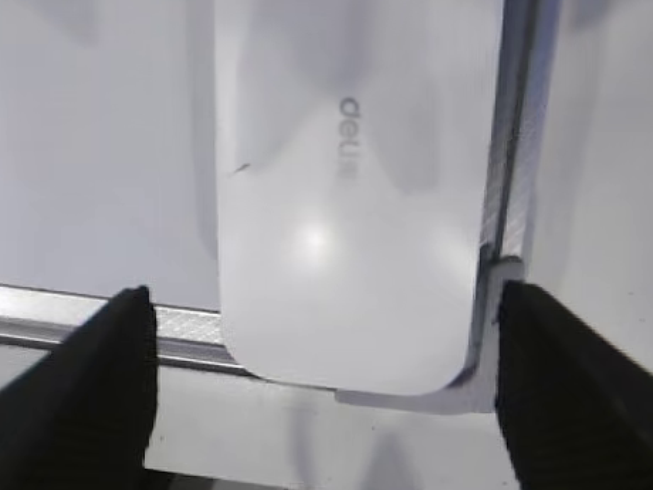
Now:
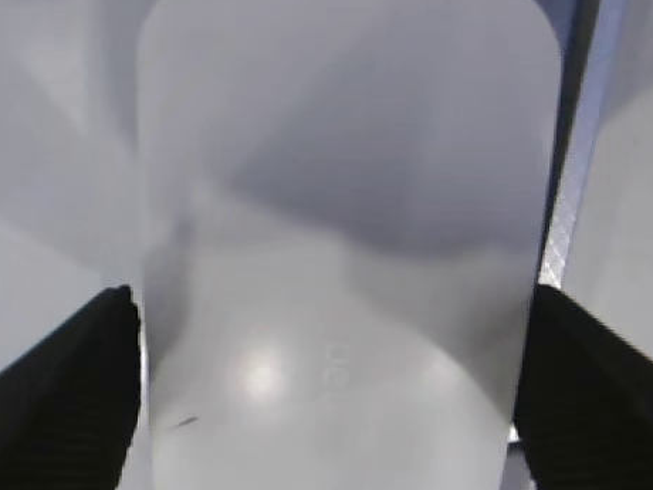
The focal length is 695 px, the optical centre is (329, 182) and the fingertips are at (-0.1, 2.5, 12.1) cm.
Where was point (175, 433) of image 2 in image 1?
[233, 178]
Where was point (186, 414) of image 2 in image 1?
[241, 162]
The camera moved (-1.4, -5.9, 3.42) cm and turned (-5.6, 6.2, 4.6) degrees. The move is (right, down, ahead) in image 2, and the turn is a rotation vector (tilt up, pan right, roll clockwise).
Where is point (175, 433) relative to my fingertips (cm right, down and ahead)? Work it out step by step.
In image 1: (233, 178)
Lens distortion: small
Corrected for the turn = (233, 178) rotated by (5.6, -6.2, -4.6) degrees = (151, 120)
Shift in y = 120 − 433 = -313 px
Pixels from centre = 120 − 182 = -62 px
Depth = (focal length × move down − pixels from centre × move ahead) ÷ shift = (695 × (-5.9) − (-62) × 3.42) ÷ (-313) = (-4100.5 − (-212.04)) ÷ (-313) = -3888.46 ÷ (-313) = 12.4 cm
Right of the camera = (x − centre x) × depth ÷ focal length = (175 − 329) × 12.4 ÷ 695 = -2.7 cm
Down from the camera = (y − centre y) × depth ÷ focal length = (433 − 182) × 12.4 ÷ 695 = 4.5 cm
From the fingertips = (right, down, depth) − fingertips = (-2.7, 4.5, 12.4) − (-0.1, 2.5, 12.1) = (-2.6, 2.0, 0.3) cm
Would closing now pinch that exact spot? no
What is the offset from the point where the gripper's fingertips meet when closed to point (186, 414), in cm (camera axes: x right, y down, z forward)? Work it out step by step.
In image 1: (241, 162)
Lens distortion: small
Corrected for the turn = (241, 162) rotated by (5.6, -6.2, -4.6) degrees = (158, 103)
Shift in y = 103 − 414 = -311 px
Pixels from centre = 103 − 182 = -79 px
Depth = (focal length × move down − pixels from centre × move ahead) ÷ shift = (695 × (-5.9) − (-79) × 3.42) ÷ (-311) = (-4100.5 − (-270.18)) ÷ (-311) = -3830.32 ÷ (-311) = 12.3 cm
Right of the camera = (x − centre x) × depth ÷ focal length = (186 − 329) × 12.3 ÷ 695 = -2.5 cm
Down from the camera = (y − centre y) × depth ÷ focal length = (414 − 182) × 12.3 ÷ 695 = 4.1 cm
From the fingertips = (right, down, depth) − fingertips = (-2.5, 4.1, 12.3) − (-0.1, 2.5, 12.1) = (-2.4, 1.6, 0.2) cm
Would closing now pinch that exact spot? maybe
